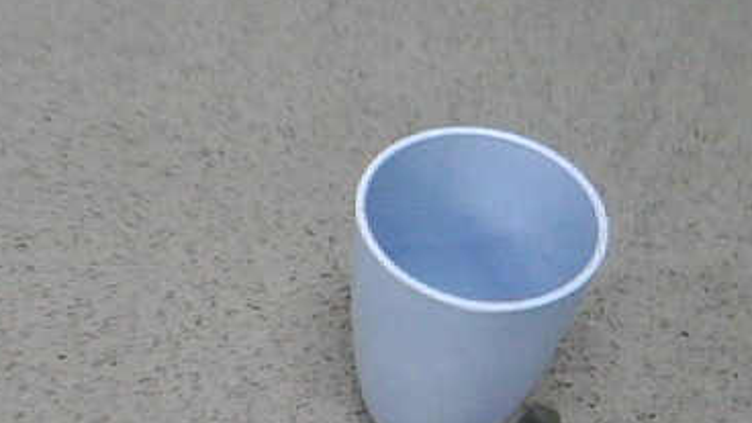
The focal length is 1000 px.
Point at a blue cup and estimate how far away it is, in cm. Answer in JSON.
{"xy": [483, 229], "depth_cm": 36.7}
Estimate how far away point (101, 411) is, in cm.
38.4
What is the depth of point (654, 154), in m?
0.495
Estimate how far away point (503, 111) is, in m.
0.511
